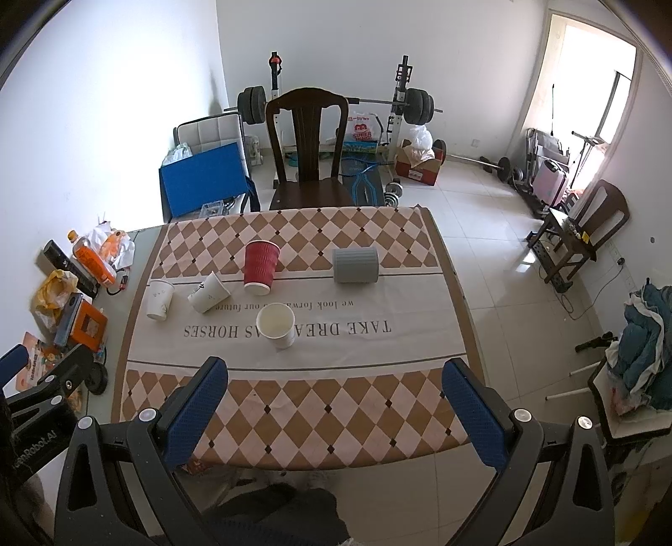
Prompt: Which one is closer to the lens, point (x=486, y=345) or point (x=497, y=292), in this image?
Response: Point (x=486, y=345)

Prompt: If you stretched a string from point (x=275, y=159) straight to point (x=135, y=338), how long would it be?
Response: 114 cm

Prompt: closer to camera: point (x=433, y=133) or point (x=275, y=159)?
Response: Point (x=275, y=159)

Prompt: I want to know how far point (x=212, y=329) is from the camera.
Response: 56 cm

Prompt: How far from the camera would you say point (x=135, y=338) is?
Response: 53 cm

